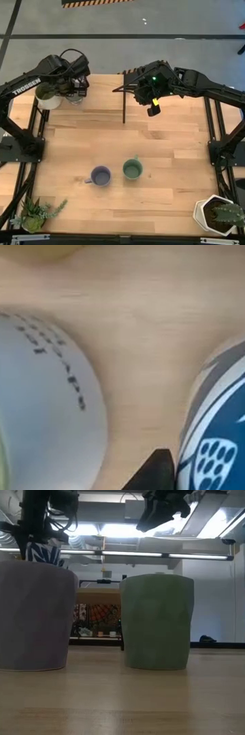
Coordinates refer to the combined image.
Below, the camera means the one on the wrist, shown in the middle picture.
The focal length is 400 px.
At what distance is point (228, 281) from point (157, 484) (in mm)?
109

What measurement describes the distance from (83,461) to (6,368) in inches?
2.17

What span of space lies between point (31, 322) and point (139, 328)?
1.84 inches

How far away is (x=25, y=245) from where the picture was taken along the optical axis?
0.490 ft

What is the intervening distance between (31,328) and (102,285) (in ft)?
0.156

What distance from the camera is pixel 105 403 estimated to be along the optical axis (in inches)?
6.98

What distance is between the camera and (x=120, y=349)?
0.175m

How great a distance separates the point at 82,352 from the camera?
179mm

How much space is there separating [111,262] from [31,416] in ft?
0.298

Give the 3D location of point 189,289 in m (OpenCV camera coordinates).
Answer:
(0.028, -0.033, 0.168)

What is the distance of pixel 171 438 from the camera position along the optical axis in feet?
0.564

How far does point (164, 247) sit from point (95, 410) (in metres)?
0.073

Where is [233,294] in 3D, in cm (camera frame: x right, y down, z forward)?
(4.6, -3.0, 16.5)

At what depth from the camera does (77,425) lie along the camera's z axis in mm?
137

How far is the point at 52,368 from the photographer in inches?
5.09

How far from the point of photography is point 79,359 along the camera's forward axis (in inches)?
6.31

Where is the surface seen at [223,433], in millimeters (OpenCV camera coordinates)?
(20, 13, 78)

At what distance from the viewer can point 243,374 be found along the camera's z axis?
0.095m
